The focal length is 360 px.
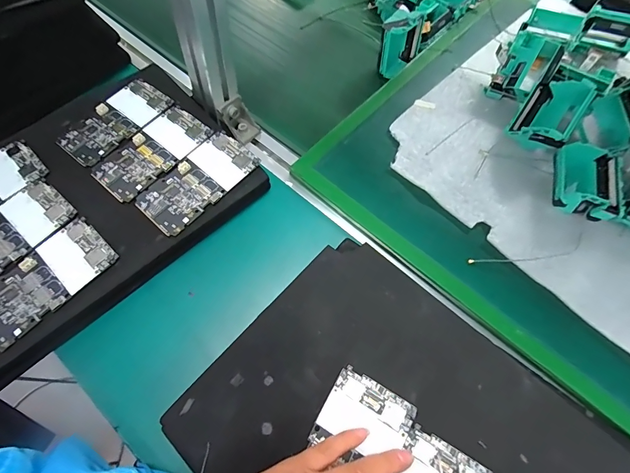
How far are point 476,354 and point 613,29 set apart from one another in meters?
0.46

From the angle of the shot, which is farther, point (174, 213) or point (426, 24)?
point (426, 24)

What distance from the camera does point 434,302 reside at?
351mm

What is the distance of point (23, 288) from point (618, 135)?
650mm

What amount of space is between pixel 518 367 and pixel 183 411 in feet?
0.96

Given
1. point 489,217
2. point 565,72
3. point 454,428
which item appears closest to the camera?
point 454,428

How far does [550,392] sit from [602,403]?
5.9 cm

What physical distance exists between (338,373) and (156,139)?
32.1 centimetres

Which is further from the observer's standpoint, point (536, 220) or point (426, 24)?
point (426, 24)

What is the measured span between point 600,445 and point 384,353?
0.18 metres

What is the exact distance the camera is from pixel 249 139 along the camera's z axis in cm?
45.4

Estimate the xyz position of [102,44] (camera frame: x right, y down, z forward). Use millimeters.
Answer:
(-267, -241, 421)

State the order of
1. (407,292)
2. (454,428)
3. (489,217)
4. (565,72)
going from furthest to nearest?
(565,72)
(489,217)
(407,292)
(454,428)

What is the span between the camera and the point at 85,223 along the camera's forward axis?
343mm

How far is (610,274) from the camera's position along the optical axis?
0.39m

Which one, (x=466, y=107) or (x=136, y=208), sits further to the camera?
(x=466, y=107)

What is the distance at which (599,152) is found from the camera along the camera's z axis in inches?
16.26

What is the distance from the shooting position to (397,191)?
0.42 metres

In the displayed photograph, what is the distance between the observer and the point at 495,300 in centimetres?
37.6

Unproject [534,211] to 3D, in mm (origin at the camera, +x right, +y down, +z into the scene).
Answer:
(235, -27, 417)

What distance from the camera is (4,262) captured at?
316 millimetres

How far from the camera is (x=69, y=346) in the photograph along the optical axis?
0.32 m

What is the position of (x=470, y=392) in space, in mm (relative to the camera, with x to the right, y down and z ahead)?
(130, 133, 323)
